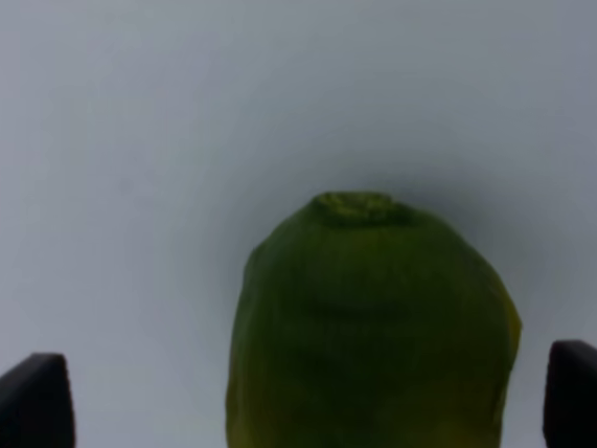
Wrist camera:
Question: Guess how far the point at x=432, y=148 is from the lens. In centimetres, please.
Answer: 17.2 centimetres

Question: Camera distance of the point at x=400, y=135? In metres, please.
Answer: 0.172 metres

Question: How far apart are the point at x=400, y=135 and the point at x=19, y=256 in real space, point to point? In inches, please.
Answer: 4.4 inches

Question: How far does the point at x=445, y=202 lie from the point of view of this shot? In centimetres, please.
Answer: 17.4 centimetres

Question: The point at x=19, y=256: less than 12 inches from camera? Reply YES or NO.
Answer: YES

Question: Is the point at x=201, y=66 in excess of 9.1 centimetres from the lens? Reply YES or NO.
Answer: YES

